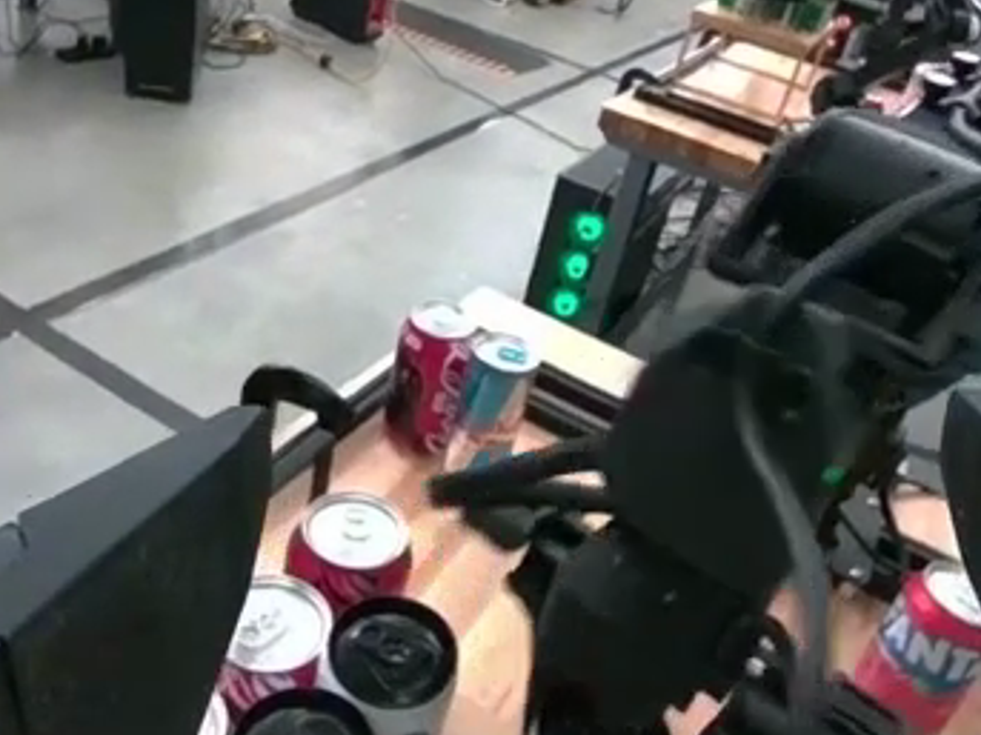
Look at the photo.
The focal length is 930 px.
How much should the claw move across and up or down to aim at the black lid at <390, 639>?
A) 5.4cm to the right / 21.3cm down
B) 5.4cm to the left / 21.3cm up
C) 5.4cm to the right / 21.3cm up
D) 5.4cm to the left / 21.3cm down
D
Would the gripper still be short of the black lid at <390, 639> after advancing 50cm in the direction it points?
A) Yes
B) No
B
